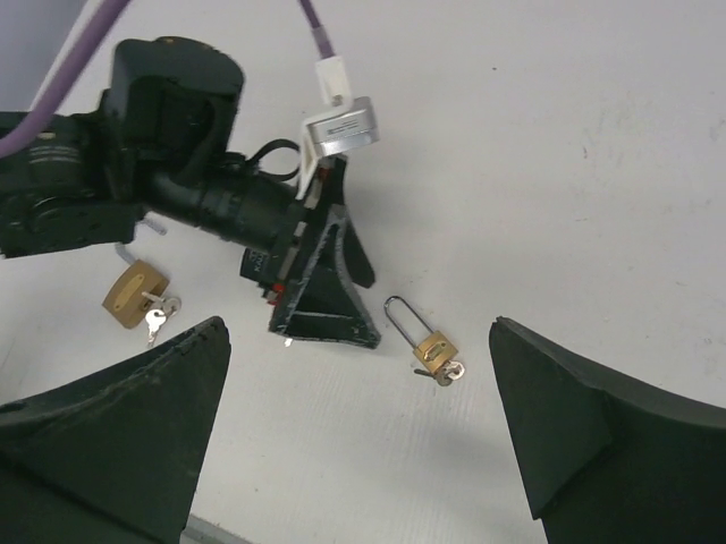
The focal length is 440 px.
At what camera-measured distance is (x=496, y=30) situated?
0.48 metres

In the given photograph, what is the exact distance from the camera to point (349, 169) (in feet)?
1.56

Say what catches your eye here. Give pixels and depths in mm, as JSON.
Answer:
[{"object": "padlock", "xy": [435, 346], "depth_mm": 379}]

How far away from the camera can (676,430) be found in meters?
0.06

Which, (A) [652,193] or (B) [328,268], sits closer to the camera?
(B) [328,268]

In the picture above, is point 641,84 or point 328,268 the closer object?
point 328,268

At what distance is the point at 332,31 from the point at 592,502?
1.925ft

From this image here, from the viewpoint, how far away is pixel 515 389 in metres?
0.13

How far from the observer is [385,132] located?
18.79 inches

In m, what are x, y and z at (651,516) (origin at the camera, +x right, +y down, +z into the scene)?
(0.046, 0.038, 0.069)

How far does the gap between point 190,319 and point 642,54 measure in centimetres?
52.6

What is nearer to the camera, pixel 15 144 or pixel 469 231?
pixel 15 144

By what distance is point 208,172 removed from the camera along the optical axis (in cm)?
29.3

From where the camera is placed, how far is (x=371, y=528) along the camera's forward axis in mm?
359

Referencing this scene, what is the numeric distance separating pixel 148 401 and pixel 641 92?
0.48 metres

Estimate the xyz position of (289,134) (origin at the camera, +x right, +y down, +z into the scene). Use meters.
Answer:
(-0.088, -0.165, 0.516)

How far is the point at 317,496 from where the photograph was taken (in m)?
0.38

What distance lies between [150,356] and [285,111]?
0.48 m
